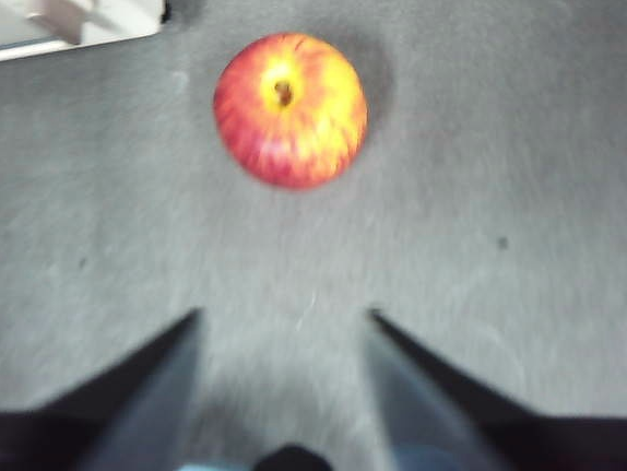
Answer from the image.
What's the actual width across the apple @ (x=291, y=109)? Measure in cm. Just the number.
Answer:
7.0
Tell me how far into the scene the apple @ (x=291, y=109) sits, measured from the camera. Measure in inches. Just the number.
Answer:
8.9
